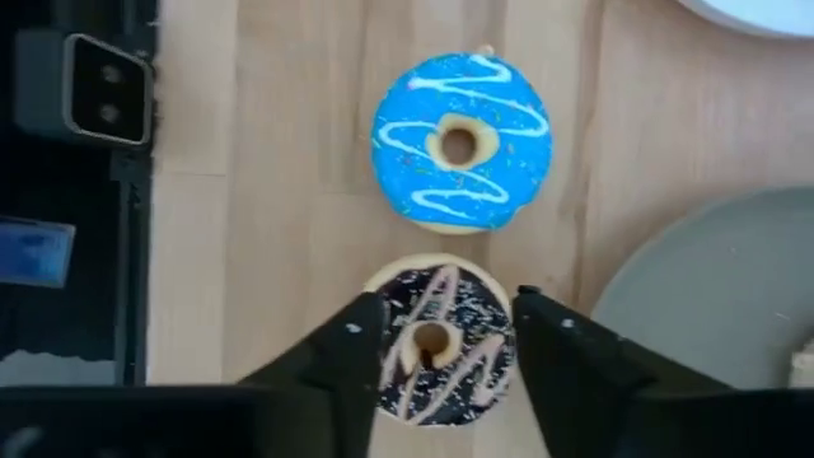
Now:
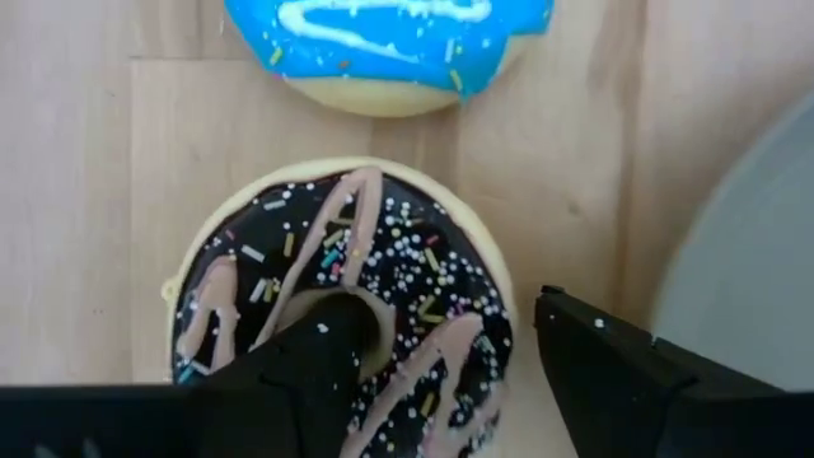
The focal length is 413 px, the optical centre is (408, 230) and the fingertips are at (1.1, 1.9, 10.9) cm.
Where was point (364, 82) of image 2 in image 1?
[448, 224]
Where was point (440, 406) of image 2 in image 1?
[482, 377]
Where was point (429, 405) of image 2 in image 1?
[477, 377]
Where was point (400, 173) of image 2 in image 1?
[465, 267]
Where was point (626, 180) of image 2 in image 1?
[578, 263]
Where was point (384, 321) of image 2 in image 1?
[455, 336]
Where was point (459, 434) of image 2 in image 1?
[491, 391]
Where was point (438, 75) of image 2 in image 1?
[483, 223]
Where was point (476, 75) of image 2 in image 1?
[500, 222]
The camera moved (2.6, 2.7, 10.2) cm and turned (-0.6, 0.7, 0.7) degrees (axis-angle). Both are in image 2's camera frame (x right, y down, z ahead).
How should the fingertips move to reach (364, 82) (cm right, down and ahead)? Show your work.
Same point in image 1: (448, 224)
Lens distortion: small
Corrected for the turn = (448, 224) rotated by (0.6, -0.7, -0.7) degrees = (443, 219)
Disparity in y = 219 − 82 = 137 px
Pixels from centre = 219 − 230 = -11 px
Depth = (focal length × move down − pixels from centre × move ahead) ÷ disparity = (413 × 2.7 − (-11) × 10.2) ÷ 137 = (1115.1 − (-112.2)) ÷ 137 = 1227.3 ÷ 137 = 9.0 cm
Right of the camera = (x − centre x) × depth ÷ focal length = (364 − 408) × 9.0 ÷ 413 = -1.0 cm
Down from the camera = (y − centre y) × depth ÷ focal length = (82 − 230) × 9.0 ÷ 413 = -3.2 cm
Offset = (right, down, depth) − fingertips = (-1.0, -3.2, 9.0) − (1.1, 1.9, 10.9) = (-2.1, -5.1, -1.9) cm
Would closing now pinch that exact spot? no
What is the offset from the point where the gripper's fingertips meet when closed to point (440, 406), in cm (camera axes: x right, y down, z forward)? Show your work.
Same point in image 1: (482, 377)
Lens distortion: small
Corrected for the turn = (482, 377) rotated by (0.6, -0.7, -0.7) degrees = (478, 371)
Disparity in x = 478 − 440 = 38 px
Pixels from centre = 478 − 408 = 70 px
Depth = (focal length × move right − pixels from centre × move ahead) ÷ disparity = (413 × 2.6 − 70 × 10.2) ÷ 38 = (1073.8 − 714) ÷ 38 = 359.8 ÷ 38 = 9.5 cm
Right of the camera = (x − centre x) × depth ÷ focal length = (440 − 408) × 9.5 ÷ 413 = 0.7 cm
Down from the camera = (y − centre y) × depth ÷ focal length = (406 − 230) × 9.5 ÷ 413 = 4.0 cm
Offset = (right, down, depth) − fingertips = (0.7, 4.0, 9.5) − (1.1, 1.9, 10.9) = (-0.4, 2.1, -1.4) cm
Would closing now pinch that exact spot? maybe
